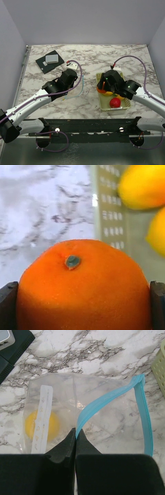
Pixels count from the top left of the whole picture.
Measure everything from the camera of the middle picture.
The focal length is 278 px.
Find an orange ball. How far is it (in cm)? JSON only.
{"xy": [81, 302], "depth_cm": 11.8}
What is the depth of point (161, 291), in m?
0.127
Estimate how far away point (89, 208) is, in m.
0.321
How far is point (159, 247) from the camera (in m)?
0.252
